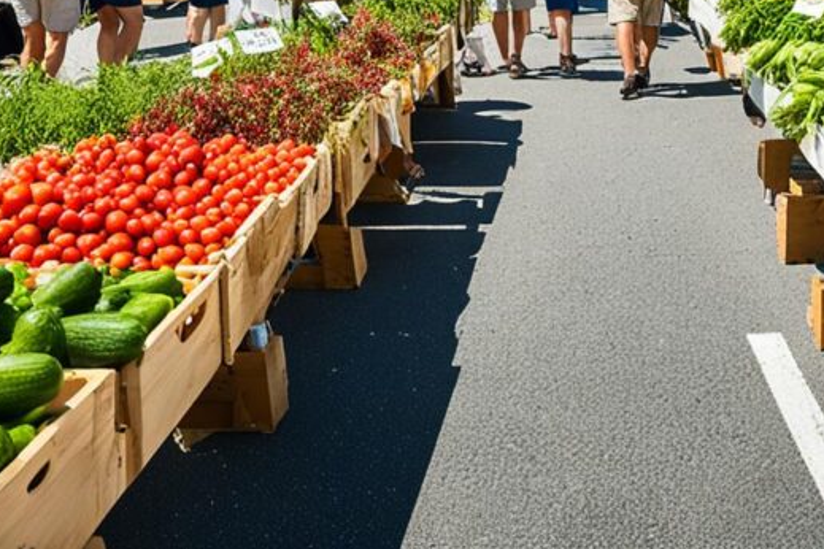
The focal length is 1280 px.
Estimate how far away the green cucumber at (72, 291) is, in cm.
318.8
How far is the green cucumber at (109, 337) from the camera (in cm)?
286.9
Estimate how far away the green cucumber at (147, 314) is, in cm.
316.1
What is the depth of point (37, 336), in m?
2.82
